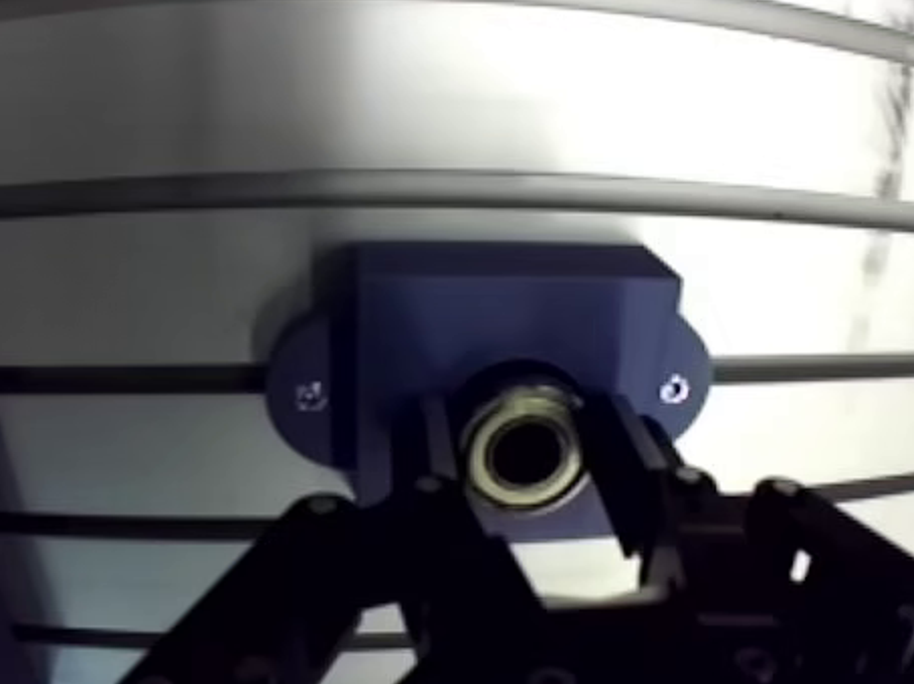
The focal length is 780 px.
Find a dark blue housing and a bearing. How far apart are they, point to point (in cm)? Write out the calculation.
Dark blue housing: at (497, 317), depth ≈ 17.1 cm
Bearing: at (523, 457), depth ≈ 17.8 cm
Gap across the image ≈ 3.3 cm
Depth gap = 17.8 − 17.1 = 0.7 cm
Straight-line distance = √(gap across the image² + depth gap²) = √(3.3² + 0.7²) = 3.4 cm
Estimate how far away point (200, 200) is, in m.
0.18
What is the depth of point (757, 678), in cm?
7.7
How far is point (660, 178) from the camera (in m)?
0.18
